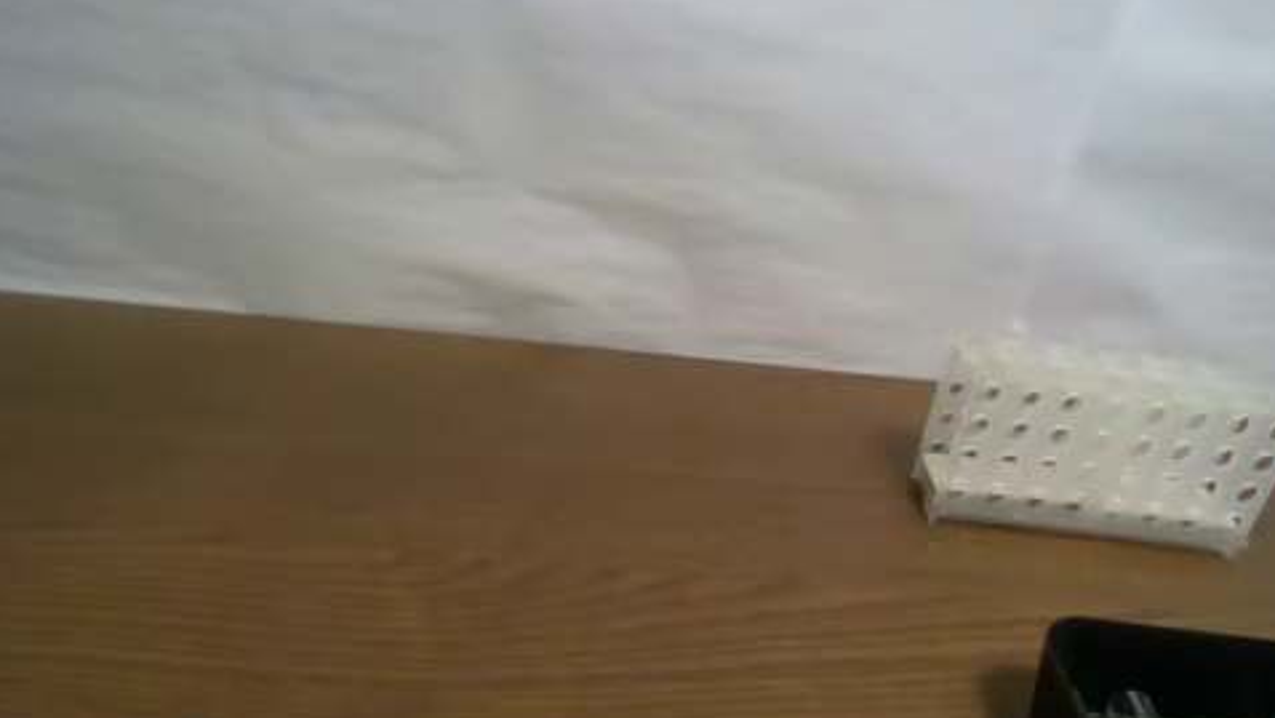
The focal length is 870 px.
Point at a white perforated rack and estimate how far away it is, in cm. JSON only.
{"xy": [1084, 441], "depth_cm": 46.7}
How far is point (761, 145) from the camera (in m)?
0.565
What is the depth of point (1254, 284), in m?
0.612
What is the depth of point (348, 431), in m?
0.496
